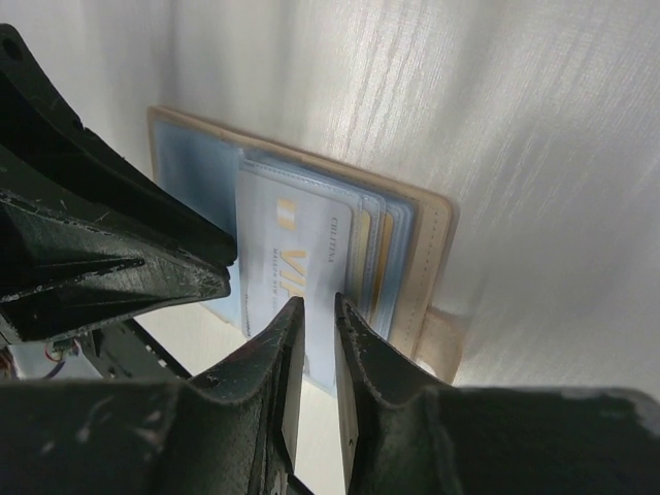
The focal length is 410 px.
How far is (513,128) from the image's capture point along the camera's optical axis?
4.15 inches

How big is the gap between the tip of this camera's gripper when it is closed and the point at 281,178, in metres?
0.050

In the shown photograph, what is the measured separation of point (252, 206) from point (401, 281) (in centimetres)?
7.1

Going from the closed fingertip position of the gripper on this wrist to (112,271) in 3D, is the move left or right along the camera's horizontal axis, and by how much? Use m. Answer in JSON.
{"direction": "left", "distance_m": 0.079}

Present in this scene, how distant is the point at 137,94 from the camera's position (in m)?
0.206

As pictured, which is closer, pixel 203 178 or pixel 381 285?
pixel 381 285

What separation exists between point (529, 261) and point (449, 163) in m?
0.036

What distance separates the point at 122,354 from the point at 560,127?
374 mm

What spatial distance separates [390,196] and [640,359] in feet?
0.270

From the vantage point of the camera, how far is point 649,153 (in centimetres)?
9.0

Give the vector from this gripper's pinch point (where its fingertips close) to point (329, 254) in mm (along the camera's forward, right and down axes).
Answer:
(4, 4, -19)

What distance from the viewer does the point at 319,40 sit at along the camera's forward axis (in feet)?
0.431

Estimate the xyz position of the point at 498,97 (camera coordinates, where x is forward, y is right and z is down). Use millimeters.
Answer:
(105, 44, -40)

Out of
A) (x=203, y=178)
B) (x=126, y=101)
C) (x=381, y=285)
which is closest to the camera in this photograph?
(x=381, y=285)

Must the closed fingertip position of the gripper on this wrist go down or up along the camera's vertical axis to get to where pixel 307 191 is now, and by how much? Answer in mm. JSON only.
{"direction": "up", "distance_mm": 42}

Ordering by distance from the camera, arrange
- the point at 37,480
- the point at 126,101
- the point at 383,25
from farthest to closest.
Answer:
the point at 126,101
the point at 383,25
the point at 37,480

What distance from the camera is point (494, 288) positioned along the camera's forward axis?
0.124 meters

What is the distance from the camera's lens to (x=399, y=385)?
0.073 meters

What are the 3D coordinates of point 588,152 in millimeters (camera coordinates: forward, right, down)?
(97, 63, -24)

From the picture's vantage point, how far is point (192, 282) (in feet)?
0.539

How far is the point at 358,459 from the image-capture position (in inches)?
2.41

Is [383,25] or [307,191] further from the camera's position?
[307,191]

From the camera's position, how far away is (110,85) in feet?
0.717

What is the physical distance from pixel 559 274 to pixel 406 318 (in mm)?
51

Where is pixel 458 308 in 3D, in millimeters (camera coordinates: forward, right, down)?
(132, 42, 19)

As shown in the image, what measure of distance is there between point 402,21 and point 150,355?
0.304 metres

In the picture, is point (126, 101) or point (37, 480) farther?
point (126, 101)
